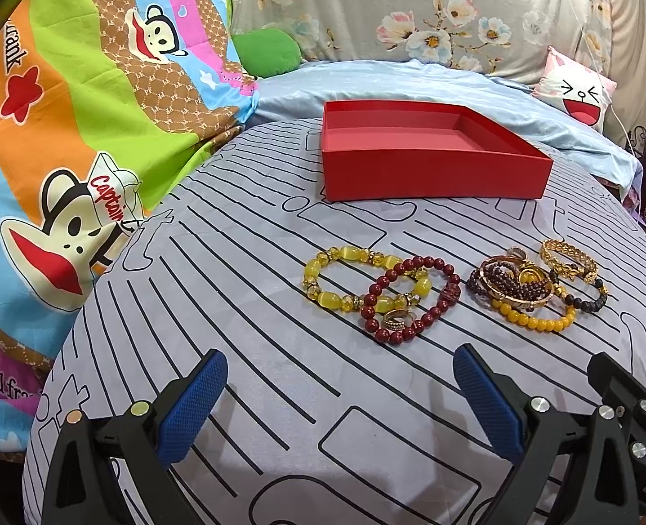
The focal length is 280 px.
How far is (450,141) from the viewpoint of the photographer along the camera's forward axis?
358 mm

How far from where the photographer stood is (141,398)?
123 mm

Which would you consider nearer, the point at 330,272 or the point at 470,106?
the point at 330,272

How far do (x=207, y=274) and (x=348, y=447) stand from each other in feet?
0.501

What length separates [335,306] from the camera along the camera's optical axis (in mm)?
163

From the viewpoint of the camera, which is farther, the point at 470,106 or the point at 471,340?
the point at 470,106

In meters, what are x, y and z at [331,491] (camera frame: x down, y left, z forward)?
(0.100, -0.002, 0.090)

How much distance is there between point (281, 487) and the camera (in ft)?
0.303

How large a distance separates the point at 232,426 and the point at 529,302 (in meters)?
0.181

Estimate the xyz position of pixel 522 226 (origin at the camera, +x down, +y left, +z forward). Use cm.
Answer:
(-3.4, -18.2, 20.5)

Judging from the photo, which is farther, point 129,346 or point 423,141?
point 423,141

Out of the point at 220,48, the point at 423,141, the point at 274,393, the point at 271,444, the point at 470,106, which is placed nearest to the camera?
the point at 271,444

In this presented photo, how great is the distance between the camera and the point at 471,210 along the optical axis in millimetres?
225

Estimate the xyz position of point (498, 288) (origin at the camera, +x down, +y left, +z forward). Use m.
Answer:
(0.017, -0.112, 0.152)

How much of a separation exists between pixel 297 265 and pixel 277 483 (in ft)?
0.457

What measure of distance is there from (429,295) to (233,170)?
0.920 ft

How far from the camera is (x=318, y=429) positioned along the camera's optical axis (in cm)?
11.4

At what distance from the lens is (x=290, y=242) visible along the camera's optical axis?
0.696 ft

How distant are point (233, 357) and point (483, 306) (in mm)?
155

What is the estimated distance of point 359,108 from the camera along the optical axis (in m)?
0.392

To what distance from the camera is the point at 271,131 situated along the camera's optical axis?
44.4 centimetres

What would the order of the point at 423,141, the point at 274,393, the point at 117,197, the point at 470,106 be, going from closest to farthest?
the point at 274,393 → the point at 117,197 → the point at 423,141 → the point at 470,106

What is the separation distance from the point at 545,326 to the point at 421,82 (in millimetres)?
806
